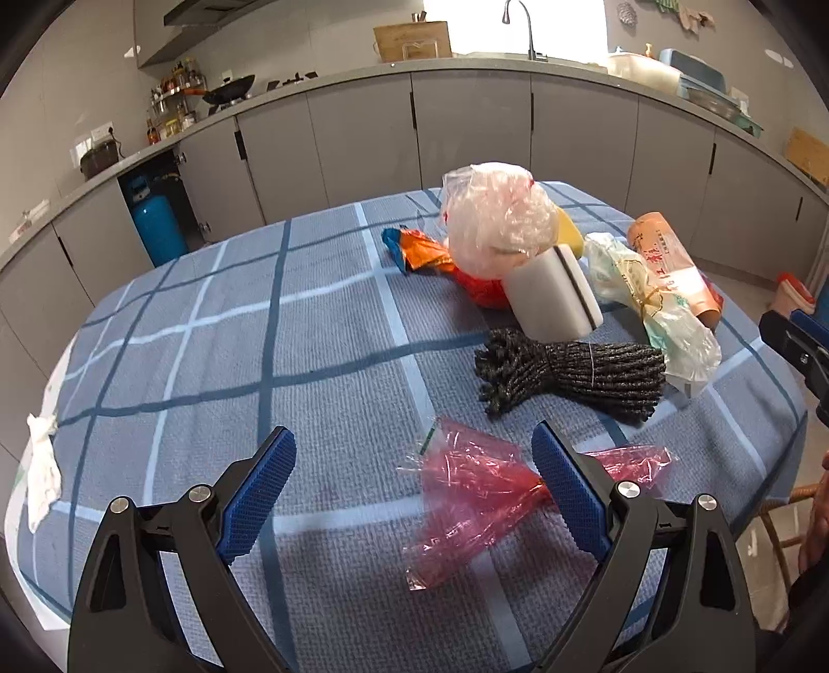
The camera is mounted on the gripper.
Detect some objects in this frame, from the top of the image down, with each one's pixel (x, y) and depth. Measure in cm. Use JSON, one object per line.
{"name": "clear plastic bag", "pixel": [497, 218], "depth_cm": 16.4}
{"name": "blue gas cylinder", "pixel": [156, 222], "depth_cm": 120.4}
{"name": "orange snack packet", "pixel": [651, 235], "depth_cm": 25.9}
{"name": "orange snack packet", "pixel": [419, 250], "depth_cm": 28.1}
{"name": "white plastic bag", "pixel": [673, 345], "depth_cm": 15.8}
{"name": "black cord bundle", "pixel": [626, 381], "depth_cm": 15.3}
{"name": "pink plastic bag", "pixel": [477, 486], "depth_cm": 13.1}

